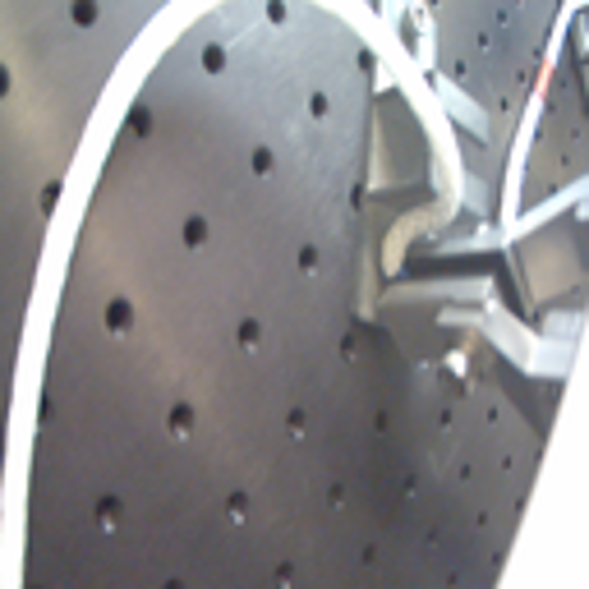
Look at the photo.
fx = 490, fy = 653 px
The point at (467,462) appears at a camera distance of 18 centimeters.
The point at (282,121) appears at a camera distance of 13 centimeters.
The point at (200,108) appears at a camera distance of 12 centimeters.
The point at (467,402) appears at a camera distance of 18 centimeters.
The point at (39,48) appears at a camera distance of 9 centimeters.
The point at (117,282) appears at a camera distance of 10 centimeters.
